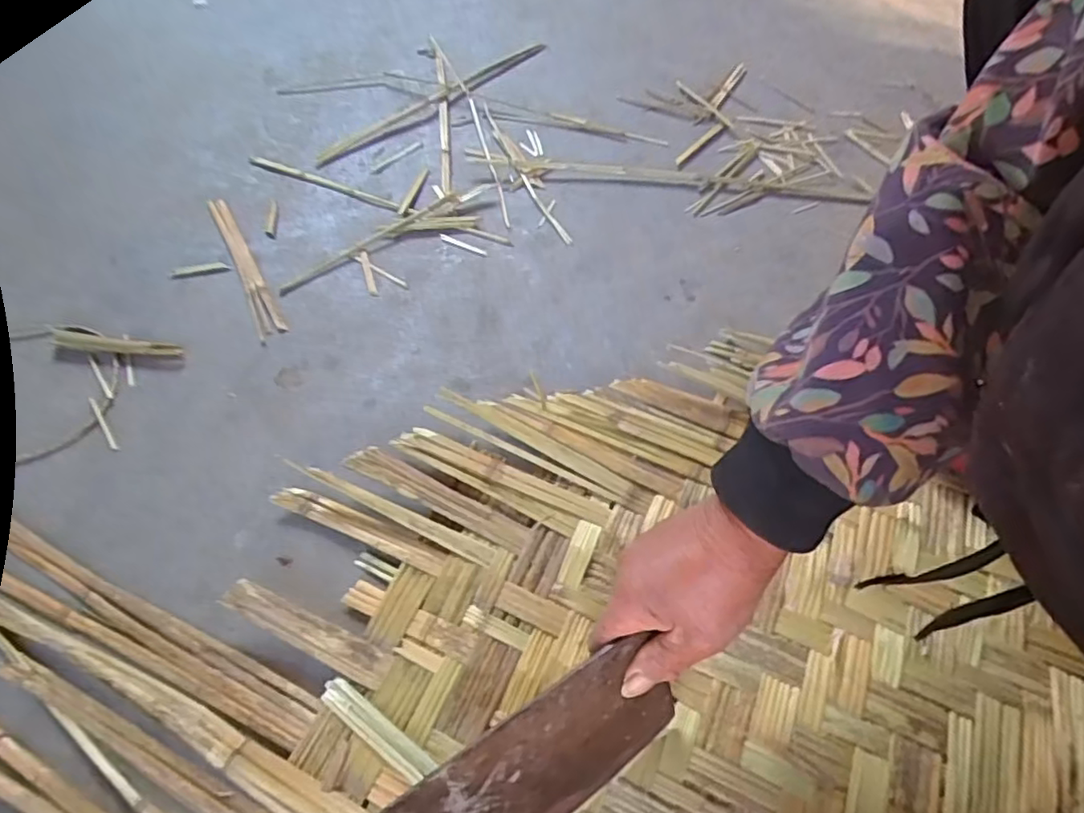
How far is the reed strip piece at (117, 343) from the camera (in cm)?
61.9
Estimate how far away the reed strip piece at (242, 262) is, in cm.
69.6
